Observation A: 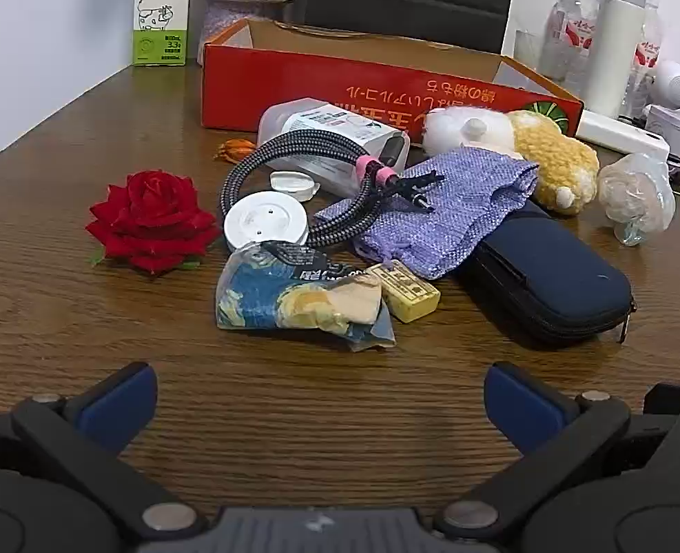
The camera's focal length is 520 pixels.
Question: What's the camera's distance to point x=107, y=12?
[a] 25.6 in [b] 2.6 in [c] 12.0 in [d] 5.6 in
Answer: [a] 25.6 in

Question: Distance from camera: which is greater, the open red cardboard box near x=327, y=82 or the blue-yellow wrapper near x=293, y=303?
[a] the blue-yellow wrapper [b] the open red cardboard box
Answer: [b] the open red cardboard box

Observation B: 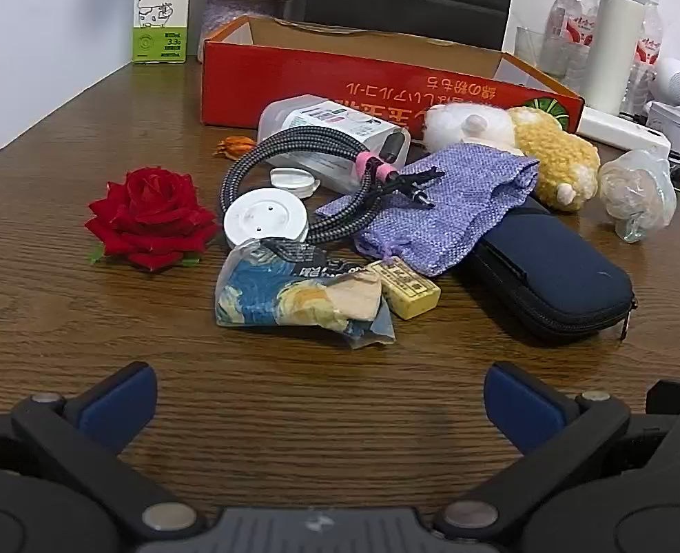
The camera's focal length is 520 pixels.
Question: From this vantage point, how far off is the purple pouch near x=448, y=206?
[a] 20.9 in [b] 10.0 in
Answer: [b] 10.0 in

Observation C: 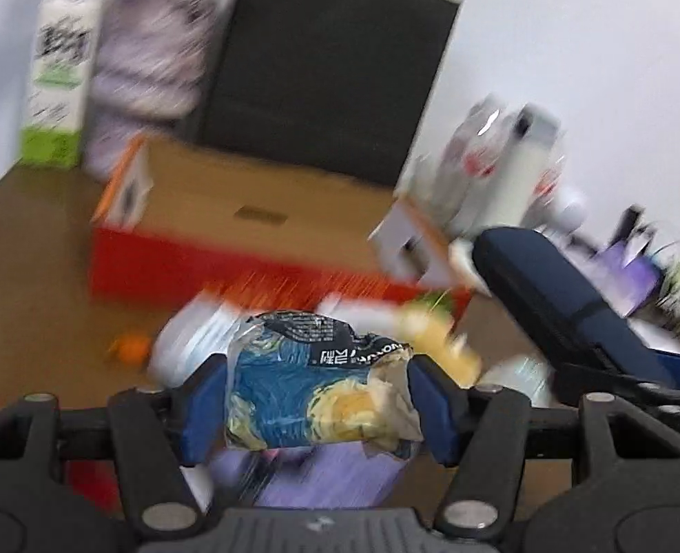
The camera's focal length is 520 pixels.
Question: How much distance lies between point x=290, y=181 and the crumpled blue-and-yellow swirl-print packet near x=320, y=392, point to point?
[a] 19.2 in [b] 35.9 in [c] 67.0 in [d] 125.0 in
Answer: [a] 19.2 in

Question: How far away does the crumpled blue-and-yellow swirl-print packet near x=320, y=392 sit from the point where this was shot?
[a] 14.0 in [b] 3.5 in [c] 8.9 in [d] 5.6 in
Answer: [d] 5.6 in

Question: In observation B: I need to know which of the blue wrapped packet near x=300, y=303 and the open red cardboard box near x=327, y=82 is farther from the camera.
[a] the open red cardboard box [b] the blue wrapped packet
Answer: [a] the open red cardboard box

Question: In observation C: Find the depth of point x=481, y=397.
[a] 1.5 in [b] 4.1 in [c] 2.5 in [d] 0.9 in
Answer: [b] 4.1 in

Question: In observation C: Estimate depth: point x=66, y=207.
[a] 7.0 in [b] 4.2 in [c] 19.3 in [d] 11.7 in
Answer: [c] 19.3 in

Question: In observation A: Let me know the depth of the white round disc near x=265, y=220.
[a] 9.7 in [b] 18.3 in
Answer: [a] 9.7 in

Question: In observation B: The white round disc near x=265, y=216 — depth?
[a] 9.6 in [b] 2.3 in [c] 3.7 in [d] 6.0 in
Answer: [a] 9.6 in

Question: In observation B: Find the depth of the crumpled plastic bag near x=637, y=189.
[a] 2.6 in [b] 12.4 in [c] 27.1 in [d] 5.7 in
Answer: [b] 12.4 in

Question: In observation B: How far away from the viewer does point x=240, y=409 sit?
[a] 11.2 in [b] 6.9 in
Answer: [b] 6.9 in

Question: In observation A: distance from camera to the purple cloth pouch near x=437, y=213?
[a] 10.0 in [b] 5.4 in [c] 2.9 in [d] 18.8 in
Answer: [a] 10.0 in

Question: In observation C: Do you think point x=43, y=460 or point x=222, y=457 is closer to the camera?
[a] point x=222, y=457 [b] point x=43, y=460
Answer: [b] point x=43, y=460

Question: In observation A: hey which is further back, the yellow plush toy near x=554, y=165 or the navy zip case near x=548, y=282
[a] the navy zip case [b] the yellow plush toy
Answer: [b] the yellow plush toy

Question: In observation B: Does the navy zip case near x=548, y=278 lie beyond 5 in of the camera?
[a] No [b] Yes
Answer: [b] Yes

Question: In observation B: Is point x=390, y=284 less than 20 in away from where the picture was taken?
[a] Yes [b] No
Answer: [a] Yes

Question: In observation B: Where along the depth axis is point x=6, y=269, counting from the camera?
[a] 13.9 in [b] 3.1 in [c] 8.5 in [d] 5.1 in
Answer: [c] 8.5 in

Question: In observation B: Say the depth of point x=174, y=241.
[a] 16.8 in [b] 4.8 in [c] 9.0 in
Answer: [c] 9.0 in

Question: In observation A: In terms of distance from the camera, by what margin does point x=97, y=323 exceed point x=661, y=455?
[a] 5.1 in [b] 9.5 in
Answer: [a] 5.1 in

